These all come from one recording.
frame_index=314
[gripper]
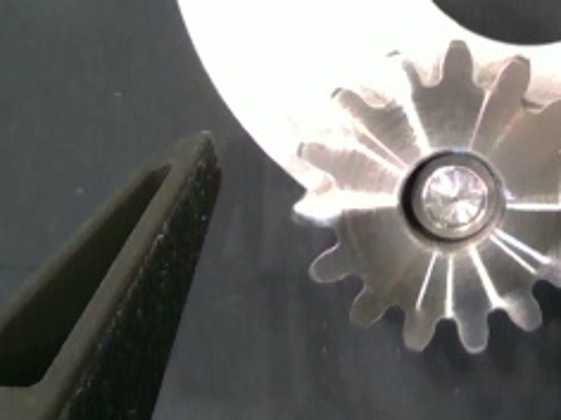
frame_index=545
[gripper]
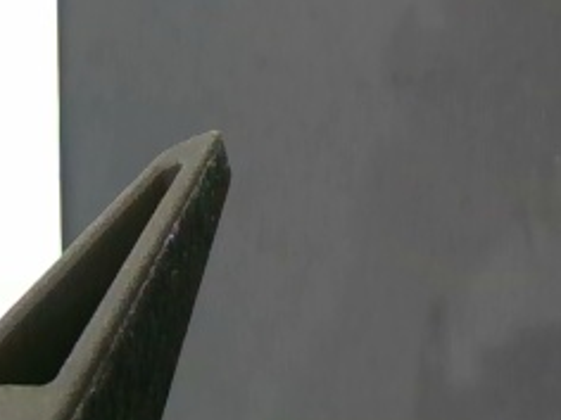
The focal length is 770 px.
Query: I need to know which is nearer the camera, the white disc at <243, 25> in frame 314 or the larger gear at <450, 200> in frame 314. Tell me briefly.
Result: The larger gear sits closer.
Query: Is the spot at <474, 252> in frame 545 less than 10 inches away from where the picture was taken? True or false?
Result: false
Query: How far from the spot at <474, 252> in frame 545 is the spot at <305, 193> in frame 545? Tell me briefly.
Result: It's about 4.2 inches.
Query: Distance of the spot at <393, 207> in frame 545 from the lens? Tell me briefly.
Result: Its depth is about 17.8 inches.
